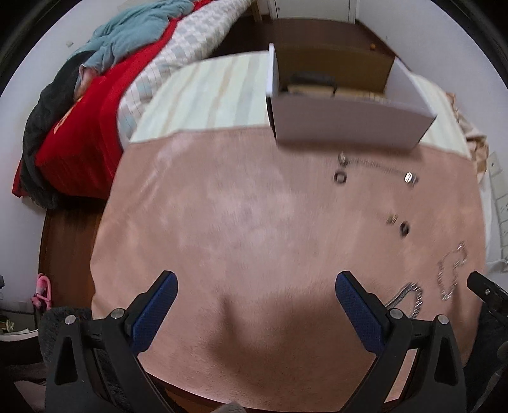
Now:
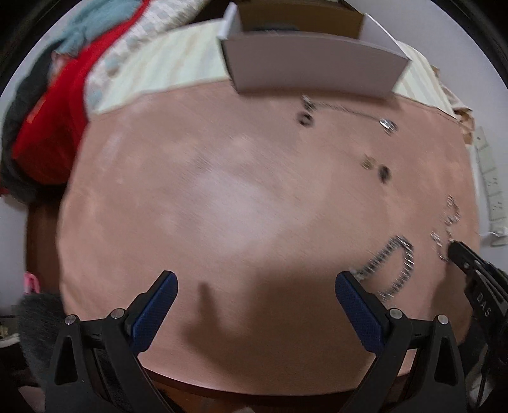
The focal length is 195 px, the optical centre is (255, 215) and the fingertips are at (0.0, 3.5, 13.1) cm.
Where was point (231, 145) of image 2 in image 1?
[272, 197]
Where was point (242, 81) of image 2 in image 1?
[282, 133]
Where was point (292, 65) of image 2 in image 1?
[332, 124]
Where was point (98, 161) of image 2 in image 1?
[135, 194]
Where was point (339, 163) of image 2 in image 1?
[367, 220]
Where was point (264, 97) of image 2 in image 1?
[303, 151]
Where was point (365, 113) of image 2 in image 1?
[392, 168]
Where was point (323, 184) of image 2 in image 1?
[351, 239]
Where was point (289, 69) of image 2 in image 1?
[328, 127]
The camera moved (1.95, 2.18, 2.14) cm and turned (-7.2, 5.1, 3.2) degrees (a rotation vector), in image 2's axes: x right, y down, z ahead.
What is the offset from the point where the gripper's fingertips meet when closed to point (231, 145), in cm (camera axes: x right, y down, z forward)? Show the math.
Match in image 1: (272, 197)
Lens distortion: too large to triangulate
Depth ≈ 16.2 cm
Right of the camera ≈ -2.1 cm
Down from the camera ≈ -6.2 cm
From the fingertips = (right, down, depth) - fingertips = (-2.1, -6.2, 16.2) - (0.0, 3.5, 13.1) = (-2.1, -9.7, 3.1) cm
Between the fingers? no
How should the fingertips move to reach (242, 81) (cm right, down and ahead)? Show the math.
Match in image 1: (282, 133)
Lens distortion: too large to triangulate
Depth ≈ 15.9 cm
Right of the camera ≈ -1.3 cm
Down from the camera ≈ -13.2 cm
From the fingertips = (right, down, depth) - fingertips = (-1.3, -13.2, 15.9) - (0.0, 3.5, 13.1) = (-1.3, -16.7, 2.8) cm
Between the fingers? no
